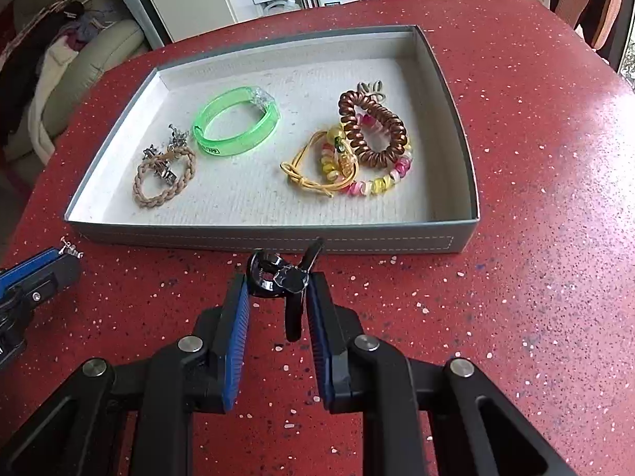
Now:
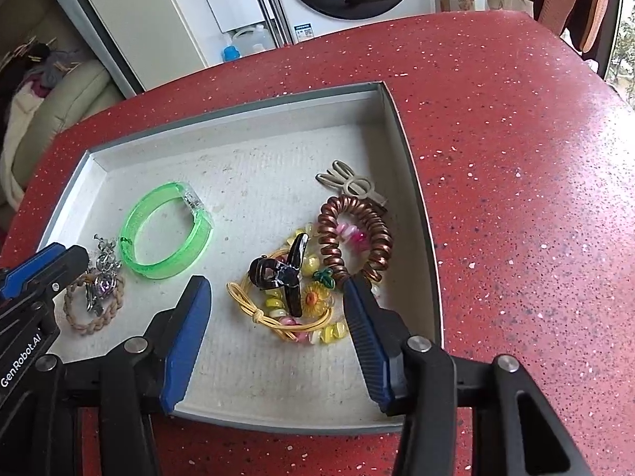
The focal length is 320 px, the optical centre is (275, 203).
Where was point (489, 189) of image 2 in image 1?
[497, 106]
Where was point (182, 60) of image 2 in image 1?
[217, 24]
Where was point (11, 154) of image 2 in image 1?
[42, 102]
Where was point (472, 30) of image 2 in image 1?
[488, 6]
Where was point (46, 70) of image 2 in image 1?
[82, 25]
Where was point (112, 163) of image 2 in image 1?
[174, 82]
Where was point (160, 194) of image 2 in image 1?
[230, 96]
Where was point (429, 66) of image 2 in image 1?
[451, 27]
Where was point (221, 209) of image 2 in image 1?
[287, 105]
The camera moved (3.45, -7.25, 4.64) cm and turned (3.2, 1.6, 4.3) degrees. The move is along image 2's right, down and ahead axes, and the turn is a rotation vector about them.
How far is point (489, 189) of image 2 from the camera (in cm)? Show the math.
Match in image 1: (497, 106)
Lens distortion: too large to triangulate
Depth ≈ 17.0 cm
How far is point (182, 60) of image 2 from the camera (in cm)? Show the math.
Match in image 1: (217, 24)
Lens distortion: too large to triangulate
Depth ≈ 93.4 cm
